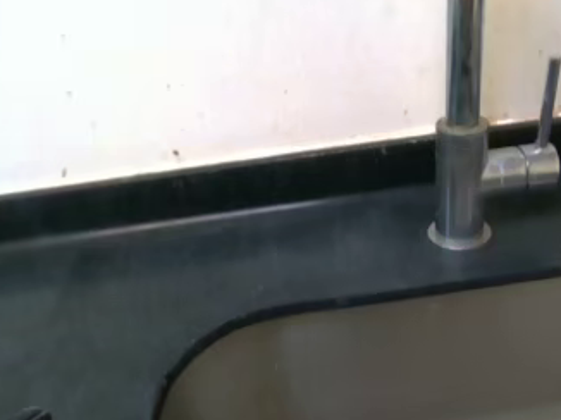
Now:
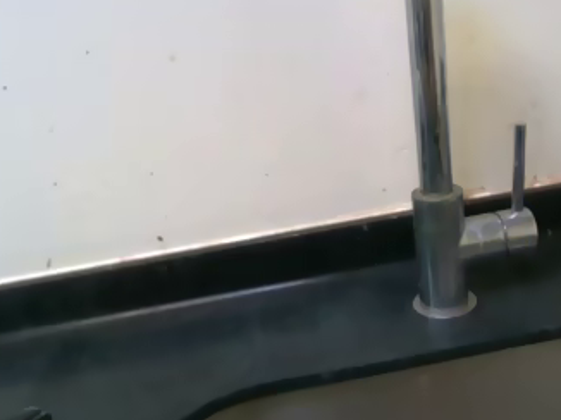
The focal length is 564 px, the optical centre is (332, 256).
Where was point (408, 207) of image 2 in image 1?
[430, 132]
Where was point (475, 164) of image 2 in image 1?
[501, 89]
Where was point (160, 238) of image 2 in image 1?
[176, 152]
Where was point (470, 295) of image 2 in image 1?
[485, 226]
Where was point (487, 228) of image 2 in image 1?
[510, 162]
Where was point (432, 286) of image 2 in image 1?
[449, 217]
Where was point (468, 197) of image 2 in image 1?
[491, 124]
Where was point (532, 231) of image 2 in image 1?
[554, 168]
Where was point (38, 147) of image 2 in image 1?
[51, 52]
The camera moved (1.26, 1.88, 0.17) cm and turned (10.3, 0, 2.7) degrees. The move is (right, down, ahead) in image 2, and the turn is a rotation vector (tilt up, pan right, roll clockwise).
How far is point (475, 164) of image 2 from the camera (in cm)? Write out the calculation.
Match in image 1: (501, 89)
Lens distortion: small
Without the rotation = (501, 89) rotated by (-10.3, 0, -2.7) degrees = (489, 187)
Shift in y = 187 − 164 = 23 px
Pixels from centre = 187 − 256 = -69 px
Depth = (focal length × move down − pixels from centre × move ahead) / shift = (564 × 1.88 − (-69) × 0.17) / 23 = (1060.32 − (-11.73)) / 23 = 1072.05 / 23 = 46.6 cm
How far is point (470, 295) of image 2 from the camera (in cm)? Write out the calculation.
Match in image 1: (485, 226)
Lens distortion: small
Without the rotation = (485, 226) rotated by (-10.3, 0, -2.7) degrees = (487, 321)
Shift in y = 321 − 295 = 26 px
Pixels from centre = 321 − 256 = 65 px
Depth = (focal length × move down − pixels from centre × move ahead) / shift = (564 × 1.88 − 65 × 0.17) / 26 = (1060.32 − 11.05) / 26 = 1049.27 / 26 = 40.4 cm
